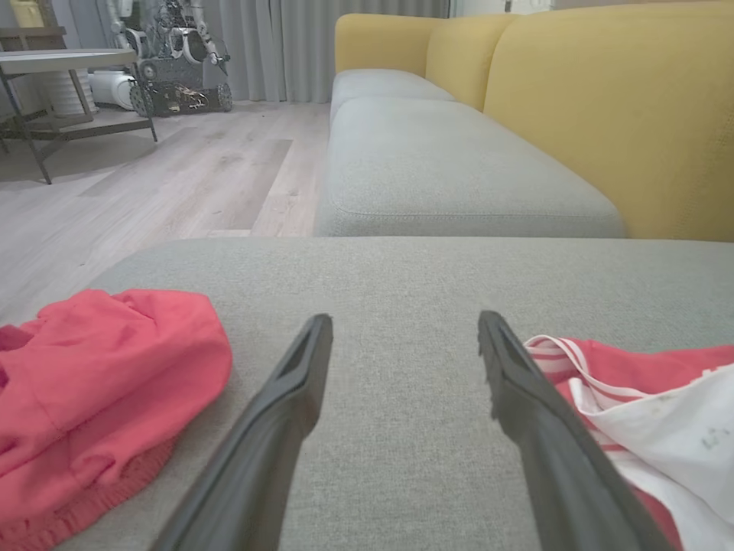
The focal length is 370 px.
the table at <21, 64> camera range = 1499 mm
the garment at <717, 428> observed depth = 158 mm
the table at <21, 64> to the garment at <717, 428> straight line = 2189 mm
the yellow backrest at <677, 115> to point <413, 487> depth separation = 387 mm
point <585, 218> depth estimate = 631 mm
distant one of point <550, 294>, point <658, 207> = Point <658, 207>
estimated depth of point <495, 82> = 1390 mm
